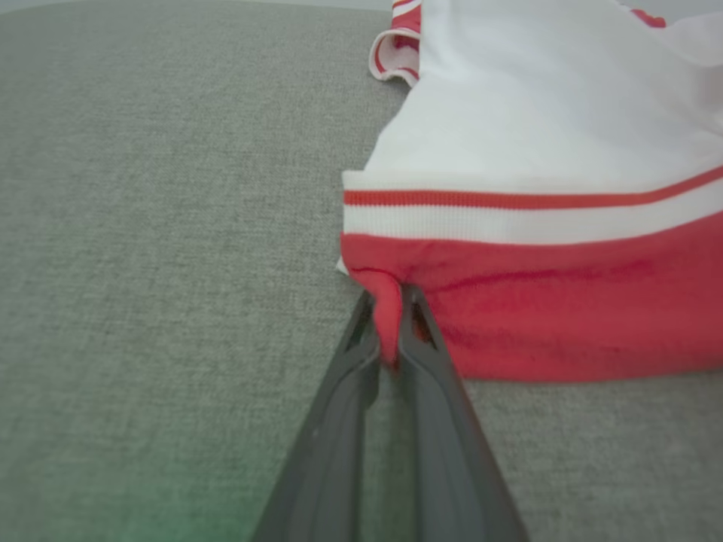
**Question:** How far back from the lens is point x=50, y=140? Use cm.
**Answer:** 13.4 cm

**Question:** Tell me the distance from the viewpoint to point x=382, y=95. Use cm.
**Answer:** 15.6 cm

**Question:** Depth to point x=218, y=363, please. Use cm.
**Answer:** 8.8 cm

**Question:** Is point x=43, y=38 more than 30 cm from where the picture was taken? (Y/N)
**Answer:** N

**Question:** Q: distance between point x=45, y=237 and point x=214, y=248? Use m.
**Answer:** 0.049 m

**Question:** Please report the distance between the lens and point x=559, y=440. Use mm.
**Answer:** 80 mm

